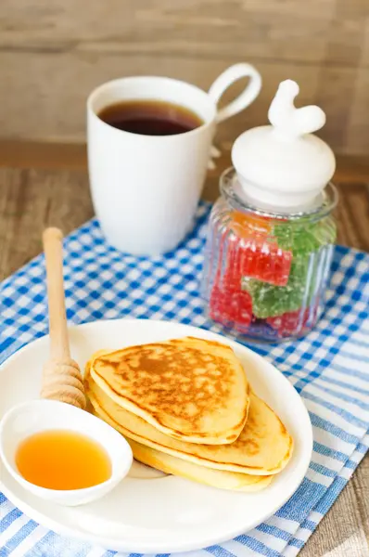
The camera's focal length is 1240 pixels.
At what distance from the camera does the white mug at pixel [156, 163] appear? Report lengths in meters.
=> 0.831 meters
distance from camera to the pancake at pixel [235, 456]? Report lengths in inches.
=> 26.3 inches
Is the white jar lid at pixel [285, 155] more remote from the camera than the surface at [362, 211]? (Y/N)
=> N
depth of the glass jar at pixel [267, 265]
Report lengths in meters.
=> 0.778 meters
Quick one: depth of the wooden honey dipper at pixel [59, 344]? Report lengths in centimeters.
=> 73.0 centimeters
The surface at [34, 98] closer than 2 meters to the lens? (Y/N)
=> Y
